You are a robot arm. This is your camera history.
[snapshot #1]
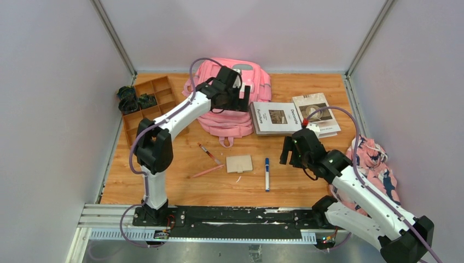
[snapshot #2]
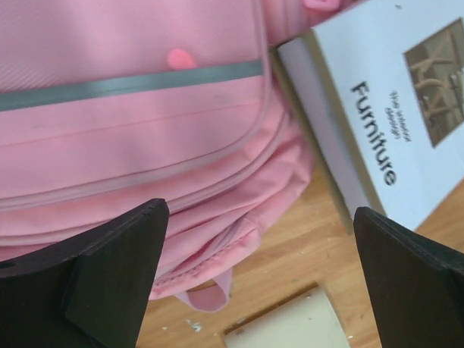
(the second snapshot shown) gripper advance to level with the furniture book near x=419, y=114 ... 100 millimetres
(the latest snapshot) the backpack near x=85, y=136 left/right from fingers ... Left: 101 millimetres
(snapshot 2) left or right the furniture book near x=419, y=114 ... Right
